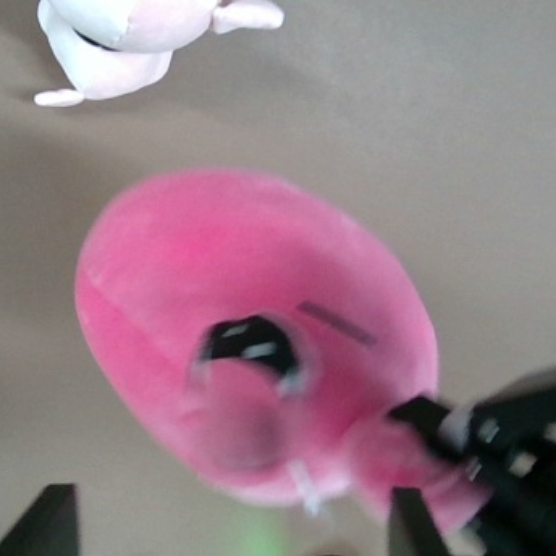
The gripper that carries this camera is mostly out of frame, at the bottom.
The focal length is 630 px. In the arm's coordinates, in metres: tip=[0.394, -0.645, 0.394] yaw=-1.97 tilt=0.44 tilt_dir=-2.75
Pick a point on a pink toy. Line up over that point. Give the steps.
Pink toy: pixel (257, 328)
Spot straight below the gripper: (150, 321)
Gap right in the image ~ 0.042 m
Gap up in the image ~ 0.004 m
Image right, in the arm's axes = (cos(yaw), sin(yaw)) = (cos(-1.97), sin(-1.97)) = (-0.389, -0.921)
Image up, in the arm's axes = (-sin(yaw), cos(yaw)) = (0.921, -0.389)
Move = gap right * image right + gap up * image up = 0.042 * (-0.389, -0.921) + 0.004 * (0.921, -0.389) = (-0.013, -0.040) m
Goal = tip + move = (0.394, -0.645) + (-0.013, -0.040) = (0.381, -0.685) m
Distance to move = sqrt((-0.013)**2 + (-0.040)**2) = 0.042 m
Lined up before the move (within 0.02 m)? 0.042 >= 0.02, so no
